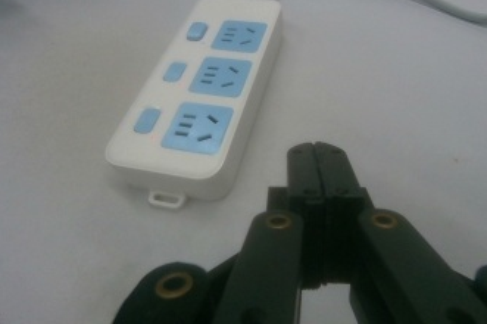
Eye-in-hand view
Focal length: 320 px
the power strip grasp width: 8 cm
